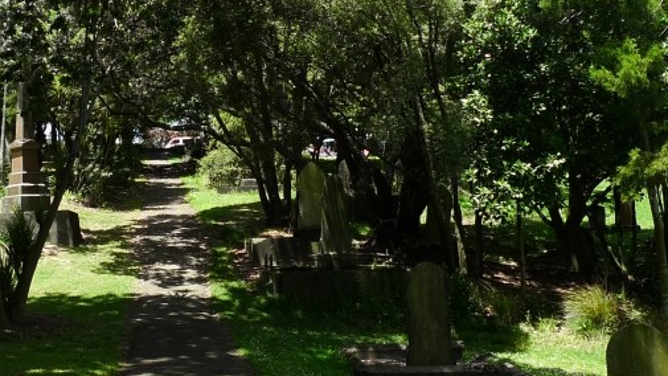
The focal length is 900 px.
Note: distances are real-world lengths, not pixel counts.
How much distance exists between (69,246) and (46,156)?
1546cm

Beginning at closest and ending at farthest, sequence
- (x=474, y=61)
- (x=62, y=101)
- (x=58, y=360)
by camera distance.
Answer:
(x=58, y=360), (x=474, y=61), (x=62, y=101)

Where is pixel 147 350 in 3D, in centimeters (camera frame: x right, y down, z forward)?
(-272, 234, 1324)

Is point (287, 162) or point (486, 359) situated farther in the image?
point (287, 162)

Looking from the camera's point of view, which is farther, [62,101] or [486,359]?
[62,101]

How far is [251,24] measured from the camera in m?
18.1

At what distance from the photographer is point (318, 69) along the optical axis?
20.0 meters

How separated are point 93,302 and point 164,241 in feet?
25.7

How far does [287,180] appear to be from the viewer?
1008 inches

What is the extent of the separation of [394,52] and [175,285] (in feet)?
22.9

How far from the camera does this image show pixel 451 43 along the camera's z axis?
21271 millimetres

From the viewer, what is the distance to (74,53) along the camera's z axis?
53.0 ft

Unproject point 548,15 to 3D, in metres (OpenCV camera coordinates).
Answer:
(4.72, -3.83, 19.93)

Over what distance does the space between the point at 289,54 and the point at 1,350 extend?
9.62m

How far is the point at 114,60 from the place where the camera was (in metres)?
16.4

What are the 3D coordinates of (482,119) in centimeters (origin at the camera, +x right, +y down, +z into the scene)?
(335, -157, 2064)

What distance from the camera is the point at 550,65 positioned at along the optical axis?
20502 millimetres

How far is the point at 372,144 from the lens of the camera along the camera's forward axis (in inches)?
893

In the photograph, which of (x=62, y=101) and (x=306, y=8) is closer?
(x=306, y=8)

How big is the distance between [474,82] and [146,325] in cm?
1003

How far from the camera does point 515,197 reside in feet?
67.7

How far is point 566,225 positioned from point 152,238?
37.4ft

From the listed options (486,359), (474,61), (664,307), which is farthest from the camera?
(474,61)
